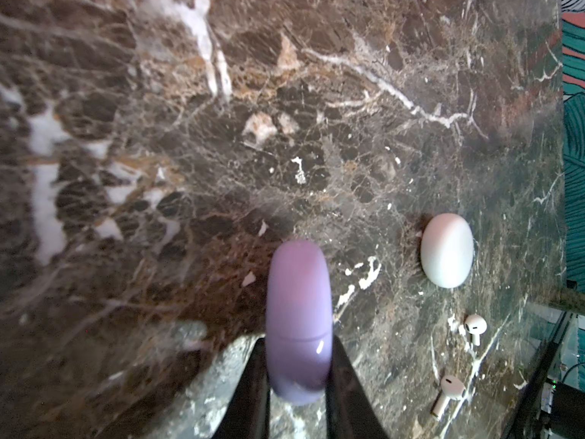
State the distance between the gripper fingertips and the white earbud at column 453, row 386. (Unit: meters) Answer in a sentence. From the end effector fingertips to the white earbud at column 453, row 386 it is 0.187 m.
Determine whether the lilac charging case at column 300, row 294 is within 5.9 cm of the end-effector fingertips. yes
